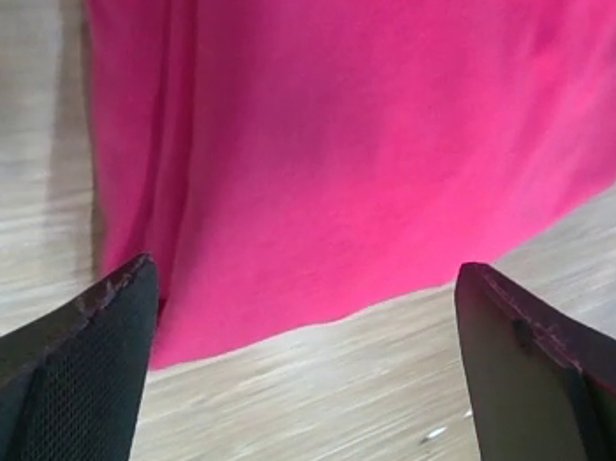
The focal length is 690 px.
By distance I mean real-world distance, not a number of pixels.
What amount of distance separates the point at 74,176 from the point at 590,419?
0.137 metres

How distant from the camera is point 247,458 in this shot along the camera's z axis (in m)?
0.322

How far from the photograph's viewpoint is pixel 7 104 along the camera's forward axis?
0.154m

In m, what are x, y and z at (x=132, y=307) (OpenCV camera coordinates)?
(-0.032, 0.014, 0.129)

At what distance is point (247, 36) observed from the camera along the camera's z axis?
0.143m

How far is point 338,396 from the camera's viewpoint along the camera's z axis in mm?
335

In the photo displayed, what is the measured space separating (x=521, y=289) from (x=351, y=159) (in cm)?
7.0

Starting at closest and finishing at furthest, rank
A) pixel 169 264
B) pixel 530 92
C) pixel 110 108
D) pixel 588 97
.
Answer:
1. pixel 110 108
2. pixel 169 264
3. pixel 530 92
4. pixel 588 97

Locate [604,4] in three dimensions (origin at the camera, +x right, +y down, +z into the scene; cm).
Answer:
(9.0, -6.9, 20.2)

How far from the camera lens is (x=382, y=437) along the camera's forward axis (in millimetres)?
398

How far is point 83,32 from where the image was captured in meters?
0.152

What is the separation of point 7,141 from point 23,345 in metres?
0.079

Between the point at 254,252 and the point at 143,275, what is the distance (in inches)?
1.97

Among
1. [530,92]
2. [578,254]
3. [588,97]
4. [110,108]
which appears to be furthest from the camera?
[578,254]

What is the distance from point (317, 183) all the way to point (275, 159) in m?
0.017

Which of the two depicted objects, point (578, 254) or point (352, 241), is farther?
point (578, 254)

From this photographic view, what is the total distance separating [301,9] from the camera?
0.471 feet

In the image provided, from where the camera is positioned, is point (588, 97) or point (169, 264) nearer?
point (169, 264)

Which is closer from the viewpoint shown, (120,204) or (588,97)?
(120,204)

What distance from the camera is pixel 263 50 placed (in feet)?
0.479

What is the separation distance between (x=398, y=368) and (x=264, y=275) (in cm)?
17.9

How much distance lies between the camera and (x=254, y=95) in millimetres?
153

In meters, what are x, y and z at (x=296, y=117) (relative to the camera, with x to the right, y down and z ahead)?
(-0.003, -0.027, 0.162)
